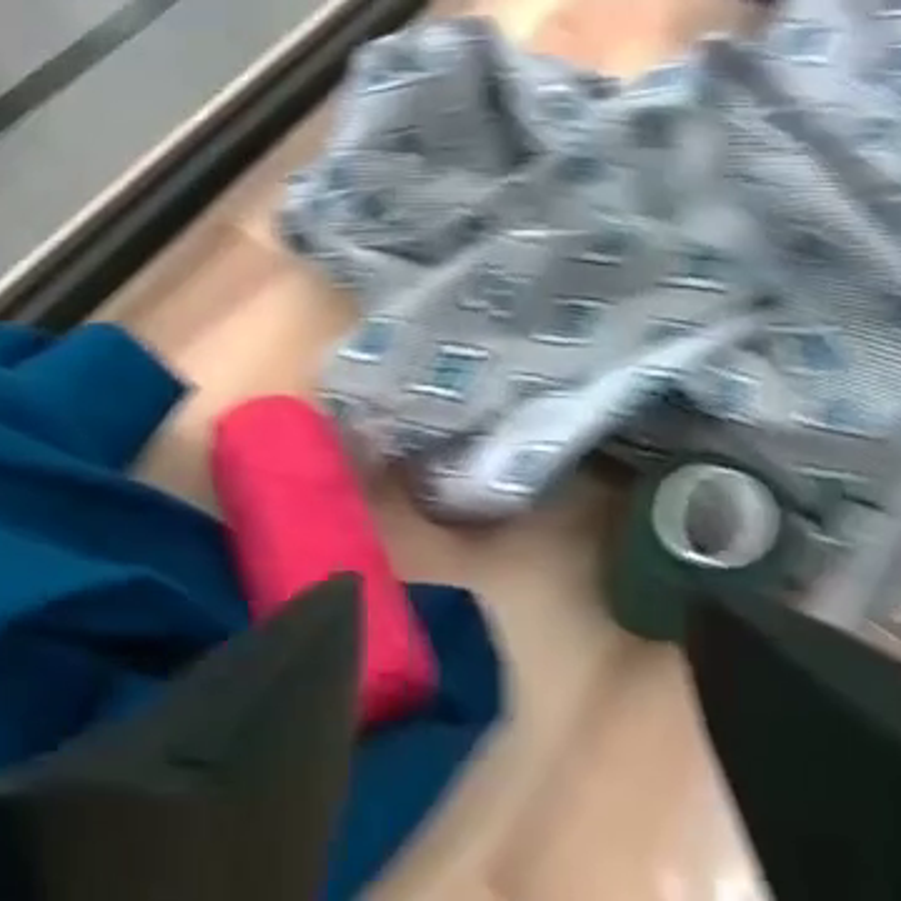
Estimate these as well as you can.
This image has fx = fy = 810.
If the pink roll at (314, 541) slides left in the image, does the sideways gap between it and the dark tape roll at (712, 524) get smaller?
Answer:
No
Which word wrongly describes where the dark tape roll at (712, 524) is relative to the pink roll at (314, 541), left or right?
Answer:
Left
